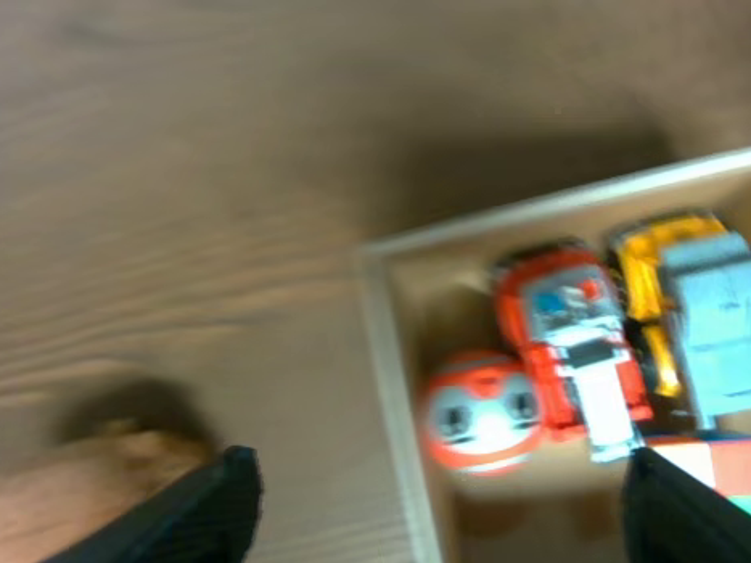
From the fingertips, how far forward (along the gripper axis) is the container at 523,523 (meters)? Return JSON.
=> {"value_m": 0.134}
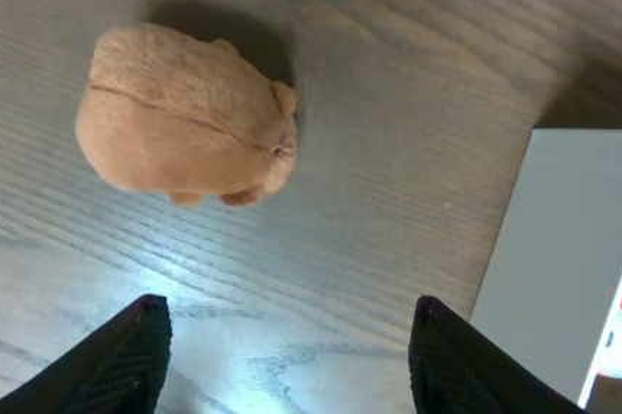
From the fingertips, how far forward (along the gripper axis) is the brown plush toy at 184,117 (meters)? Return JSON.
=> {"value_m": 0.110}
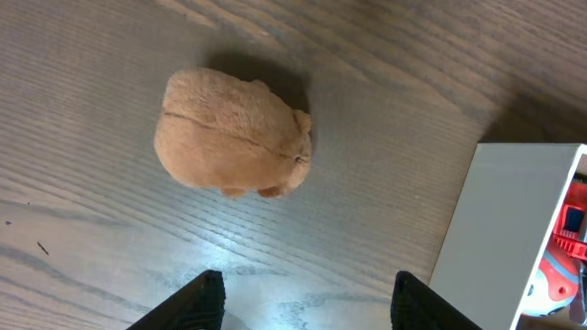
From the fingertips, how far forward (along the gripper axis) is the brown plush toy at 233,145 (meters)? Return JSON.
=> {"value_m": 0.105}
